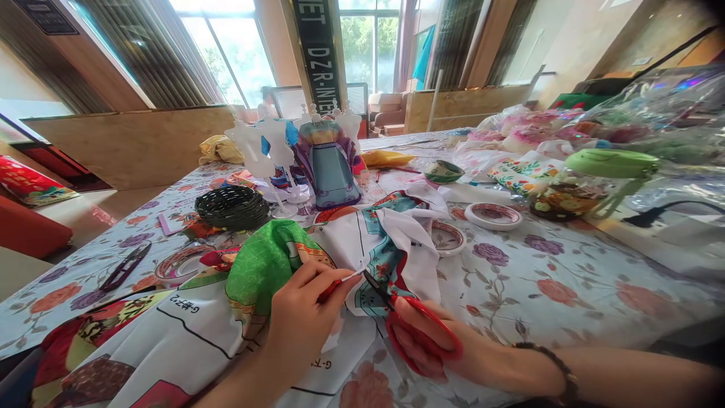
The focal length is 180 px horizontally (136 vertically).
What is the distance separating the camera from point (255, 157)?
32.0cm

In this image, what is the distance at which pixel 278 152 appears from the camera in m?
0.383

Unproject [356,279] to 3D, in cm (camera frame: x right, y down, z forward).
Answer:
(0.1, 10.5, 19.7)

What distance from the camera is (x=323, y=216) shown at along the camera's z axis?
397mm

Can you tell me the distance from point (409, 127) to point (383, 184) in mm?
2541

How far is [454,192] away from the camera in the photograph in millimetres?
429

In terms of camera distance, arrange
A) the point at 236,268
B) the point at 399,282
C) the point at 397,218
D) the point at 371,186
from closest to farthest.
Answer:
the point at 236,268 → the point at 399,282 → the point at 397,218 → the point at 371,186

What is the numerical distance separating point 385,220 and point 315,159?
20.5 centimetres

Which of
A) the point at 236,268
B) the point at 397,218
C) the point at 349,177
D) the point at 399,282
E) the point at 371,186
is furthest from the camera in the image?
the point at 371,186

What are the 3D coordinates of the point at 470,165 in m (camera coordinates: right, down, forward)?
(0.349, -0.166, 0.549)

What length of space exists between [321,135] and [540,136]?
23.89 inches

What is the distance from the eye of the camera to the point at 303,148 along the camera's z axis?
0.324 metres

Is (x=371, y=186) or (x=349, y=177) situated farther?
(x=371, y=186)

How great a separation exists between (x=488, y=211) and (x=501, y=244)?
12.1 cm

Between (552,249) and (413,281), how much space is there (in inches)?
9.60

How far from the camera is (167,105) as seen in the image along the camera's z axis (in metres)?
1.776

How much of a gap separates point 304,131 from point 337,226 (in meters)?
0.222

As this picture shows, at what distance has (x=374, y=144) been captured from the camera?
1.016 m

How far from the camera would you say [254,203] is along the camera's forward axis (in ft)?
1.131

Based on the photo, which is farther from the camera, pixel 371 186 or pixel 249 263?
pixel 371 186

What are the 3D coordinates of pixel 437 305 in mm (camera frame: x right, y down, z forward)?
(81, 130, 178)

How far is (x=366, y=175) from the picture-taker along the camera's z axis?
0.599 metres
